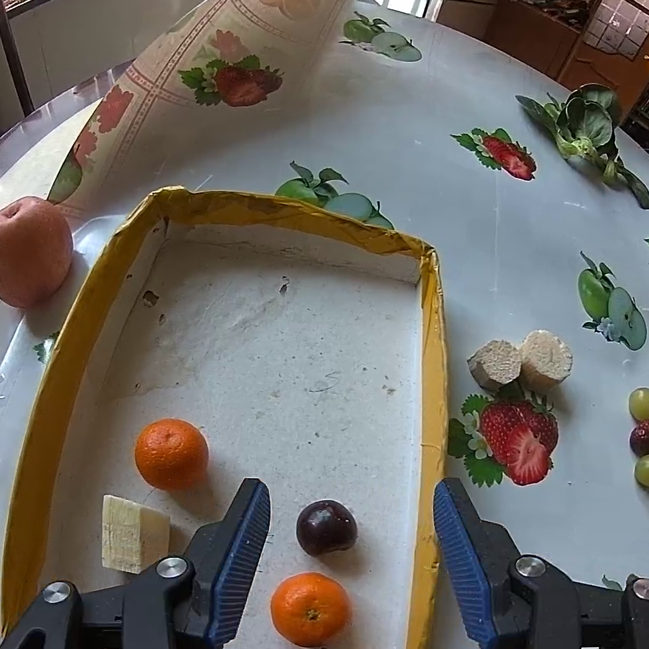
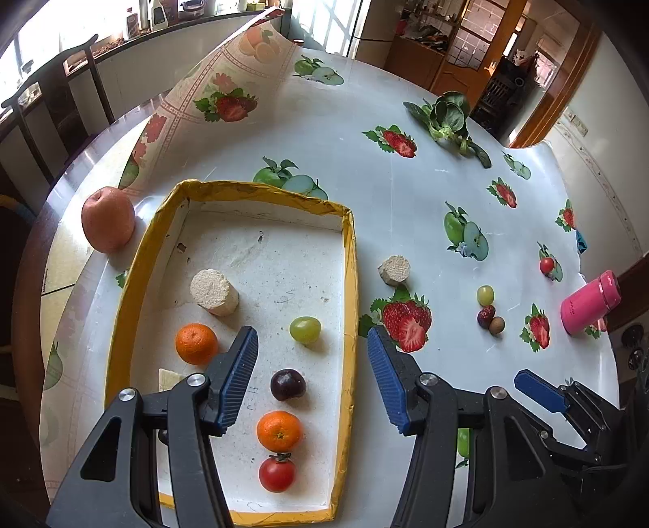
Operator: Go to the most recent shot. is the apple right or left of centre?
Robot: left
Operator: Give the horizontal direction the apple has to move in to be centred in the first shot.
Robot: right
